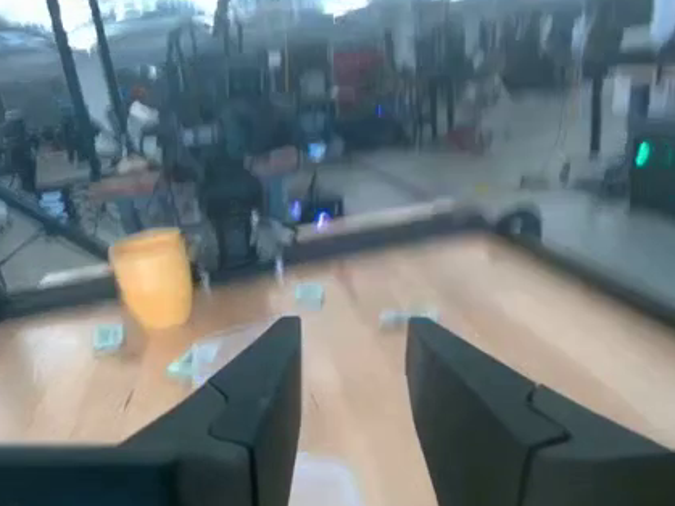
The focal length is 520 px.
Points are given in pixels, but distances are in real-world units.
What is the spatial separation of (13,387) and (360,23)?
4156mm

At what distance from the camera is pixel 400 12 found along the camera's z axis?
4152 millimetres

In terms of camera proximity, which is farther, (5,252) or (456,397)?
(5,252)

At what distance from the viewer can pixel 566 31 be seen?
13.633 feet

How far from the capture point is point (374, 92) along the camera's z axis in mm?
4322

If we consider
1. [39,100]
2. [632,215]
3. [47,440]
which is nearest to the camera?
[47,440]

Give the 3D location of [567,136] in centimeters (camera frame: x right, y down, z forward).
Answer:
(186.3, -94.5, 436.6)

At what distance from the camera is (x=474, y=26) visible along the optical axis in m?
4.203

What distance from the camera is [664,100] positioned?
3.745m

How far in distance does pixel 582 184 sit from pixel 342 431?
165.50 inches

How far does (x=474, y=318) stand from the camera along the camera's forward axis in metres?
0.536

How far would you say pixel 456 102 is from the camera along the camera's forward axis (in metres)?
4.375

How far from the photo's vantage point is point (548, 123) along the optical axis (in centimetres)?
439.9

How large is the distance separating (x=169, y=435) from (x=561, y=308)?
533mm

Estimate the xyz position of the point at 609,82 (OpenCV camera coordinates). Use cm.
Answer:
(202.1, -126.3, 402.2)

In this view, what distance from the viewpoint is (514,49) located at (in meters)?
4.249

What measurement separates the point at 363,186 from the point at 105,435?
3.705 meters

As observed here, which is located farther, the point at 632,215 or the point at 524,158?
the point at 524,158

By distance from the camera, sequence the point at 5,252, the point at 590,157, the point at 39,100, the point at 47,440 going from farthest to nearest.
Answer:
the point at 590,157 > the point at 39,100 > the point at 5,252 > the point at 47,440

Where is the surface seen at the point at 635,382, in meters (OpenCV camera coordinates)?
(0.224, 0.098, 0.402)

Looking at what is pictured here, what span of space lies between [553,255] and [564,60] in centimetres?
417.5

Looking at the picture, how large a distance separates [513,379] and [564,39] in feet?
15.590

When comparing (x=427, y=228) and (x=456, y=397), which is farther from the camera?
(x=427, y=228)
